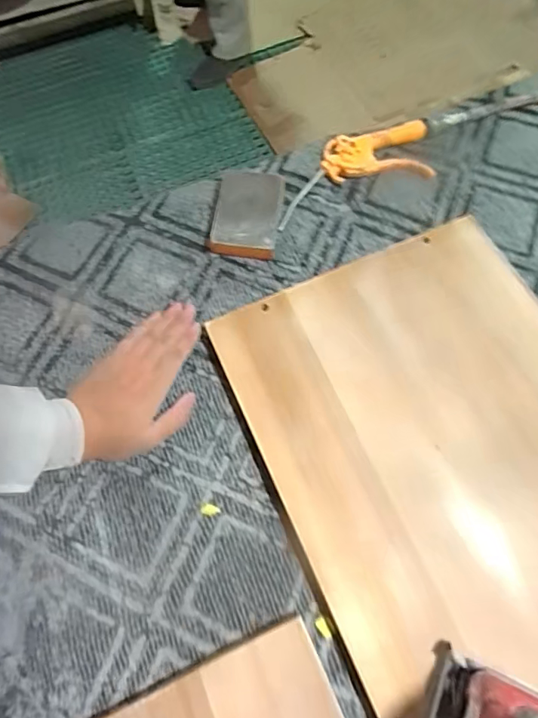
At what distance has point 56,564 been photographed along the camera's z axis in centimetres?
39.7

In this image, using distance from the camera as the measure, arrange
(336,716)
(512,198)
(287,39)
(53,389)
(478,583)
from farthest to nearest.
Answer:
(287,39) > (512,198) > (53,389) > (478,583) > (336,716)

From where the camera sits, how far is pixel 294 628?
0.377m

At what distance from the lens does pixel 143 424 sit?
41.8cm

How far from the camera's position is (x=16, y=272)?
0.497 m

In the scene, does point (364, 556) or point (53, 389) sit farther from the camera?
point (53, 389)

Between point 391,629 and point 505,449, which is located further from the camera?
point 505,449

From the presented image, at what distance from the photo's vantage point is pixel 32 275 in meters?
0.496

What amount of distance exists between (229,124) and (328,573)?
1.662 m

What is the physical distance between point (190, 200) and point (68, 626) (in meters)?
0.446

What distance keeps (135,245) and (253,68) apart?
1565 mm

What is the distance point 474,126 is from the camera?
1.874 feet

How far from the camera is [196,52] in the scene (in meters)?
1.682

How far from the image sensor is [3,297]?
485 mm

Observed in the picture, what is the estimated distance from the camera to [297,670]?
0.371m

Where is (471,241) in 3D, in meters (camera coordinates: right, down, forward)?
(0.217, -0.129, 0.494)

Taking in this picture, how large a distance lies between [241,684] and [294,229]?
0.427 metres

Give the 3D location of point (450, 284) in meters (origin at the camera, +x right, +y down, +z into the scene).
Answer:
(0.185, -0.079, 0.473)

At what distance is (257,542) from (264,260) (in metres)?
0.287

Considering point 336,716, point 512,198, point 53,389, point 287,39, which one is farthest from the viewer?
point 287,39

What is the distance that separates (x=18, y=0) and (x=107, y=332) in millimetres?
1959

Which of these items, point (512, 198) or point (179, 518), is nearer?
point (179, 518)

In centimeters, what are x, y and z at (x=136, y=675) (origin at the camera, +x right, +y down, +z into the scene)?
(-10.8, 25.3, 37.8)
